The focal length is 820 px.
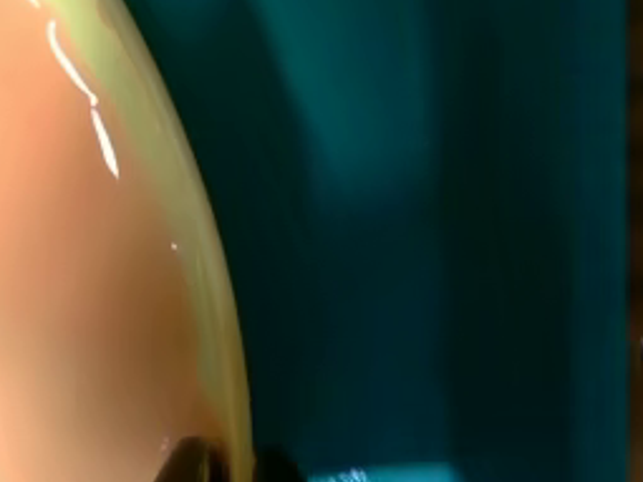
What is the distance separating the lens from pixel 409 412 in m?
0.099

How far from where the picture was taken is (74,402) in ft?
0.347

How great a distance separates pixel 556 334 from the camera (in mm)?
93

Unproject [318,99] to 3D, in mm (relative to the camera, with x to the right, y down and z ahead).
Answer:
(0, -15, 89)

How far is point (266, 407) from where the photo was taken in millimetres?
102

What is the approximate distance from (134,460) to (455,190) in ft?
0.178

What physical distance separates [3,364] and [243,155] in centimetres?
4.4

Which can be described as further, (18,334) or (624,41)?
(18,334)

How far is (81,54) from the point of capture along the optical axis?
0.294 ft

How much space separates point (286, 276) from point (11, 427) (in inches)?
1.77

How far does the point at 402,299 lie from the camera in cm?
9.5

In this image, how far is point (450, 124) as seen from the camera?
0.288ft

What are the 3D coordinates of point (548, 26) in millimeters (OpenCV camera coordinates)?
(22, -21, 83)

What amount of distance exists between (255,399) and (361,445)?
0.045 feet

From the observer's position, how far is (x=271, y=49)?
8.8 centimetres

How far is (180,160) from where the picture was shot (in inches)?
3.66

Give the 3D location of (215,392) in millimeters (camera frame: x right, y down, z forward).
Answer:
(-13, 19, 101)

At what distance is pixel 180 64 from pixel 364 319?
3.6 cm
